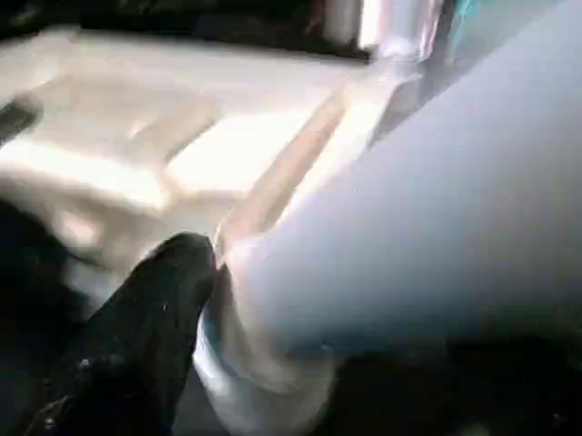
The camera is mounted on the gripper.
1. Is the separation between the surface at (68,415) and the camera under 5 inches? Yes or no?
yes
